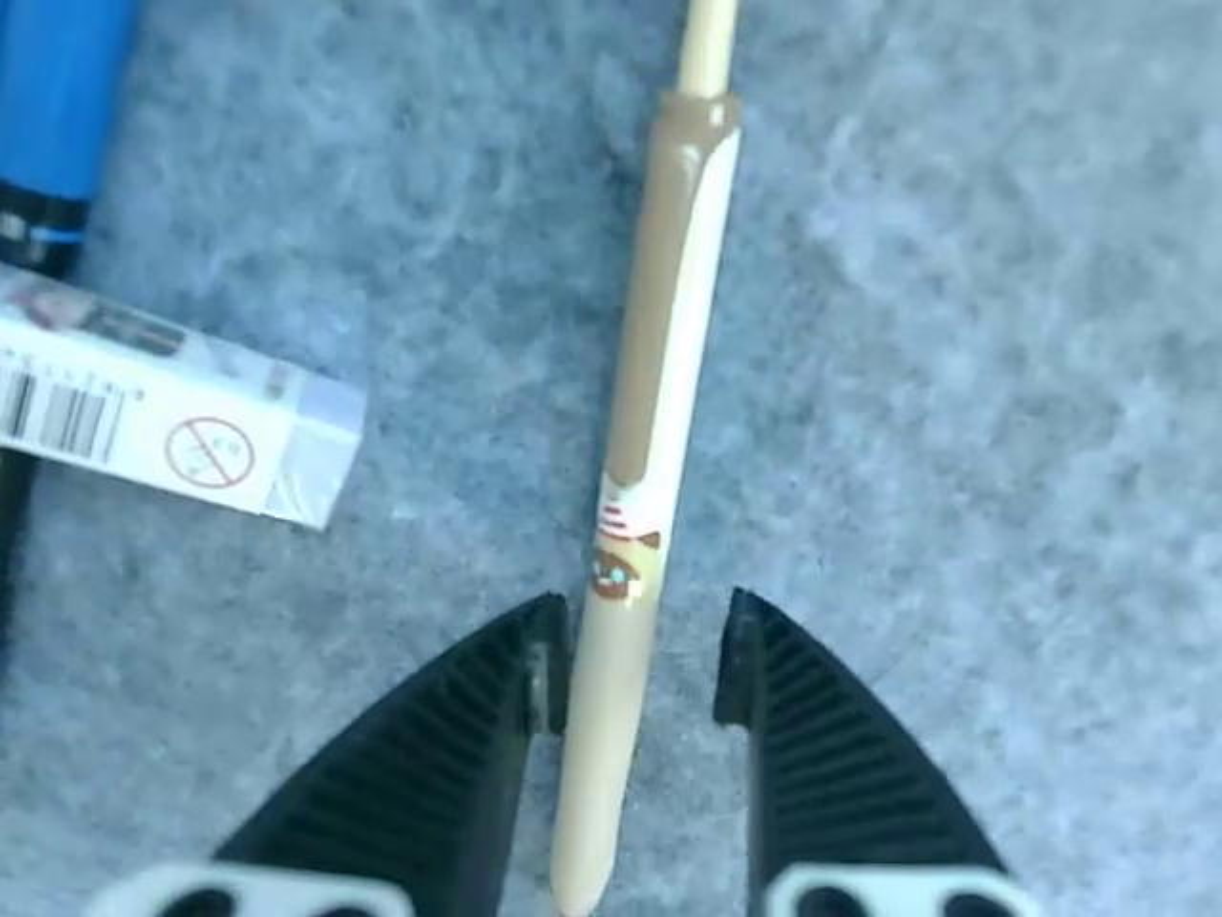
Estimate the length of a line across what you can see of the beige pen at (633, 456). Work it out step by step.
Actual span ≈ 1.1 cm
Edges: (605, 452), (683, 463)
Span in pixels = √((683 - 605)² + (463 - 452)²) = 79 px
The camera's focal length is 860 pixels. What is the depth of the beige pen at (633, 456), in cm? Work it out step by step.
Distance = focal length × actual span / span in pixels = 860 × 1.1 / 79 = 12.0 cm
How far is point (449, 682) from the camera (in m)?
0.107
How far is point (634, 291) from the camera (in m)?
0.110
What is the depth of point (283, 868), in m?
0.076
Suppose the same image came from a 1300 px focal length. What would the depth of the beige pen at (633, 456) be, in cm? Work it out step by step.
Distance = focal length × actual span / span in pixels = 1300 × 1.1 / 79 = 18.1 cm
